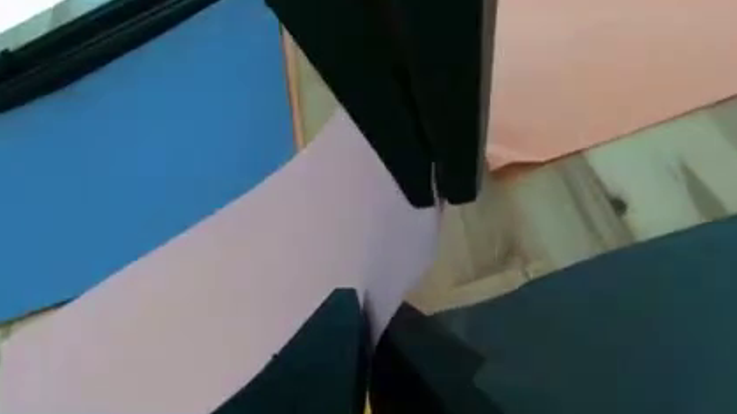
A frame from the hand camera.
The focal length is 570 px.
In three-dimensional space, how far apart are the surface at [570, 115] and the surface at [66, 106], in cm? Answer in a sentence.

Taking depth into account, the surface at [570, 115] and the surface at [66, 106] are 38.6 centimeters apart.

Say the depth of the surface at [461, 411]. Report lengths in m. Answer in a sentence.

The surface at [461, 411] lies at roughly 0.061 meters from the camera.

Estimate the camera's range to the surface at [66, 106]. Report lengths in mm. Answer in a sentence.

From the lens, the surface at [66, 106] is about 450 millimeters away.

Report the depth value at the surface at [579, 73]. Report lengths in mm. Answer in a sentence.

In this image, the depth of the surface at [579, 73] is roughly 293 millimeters.

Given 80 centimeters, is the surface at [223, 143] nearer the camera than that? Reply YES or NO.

YES.

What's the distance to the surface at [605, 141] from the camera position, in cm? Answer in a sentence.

From the lens, the surface at [605, 141] is about 26.6 centimeters away.

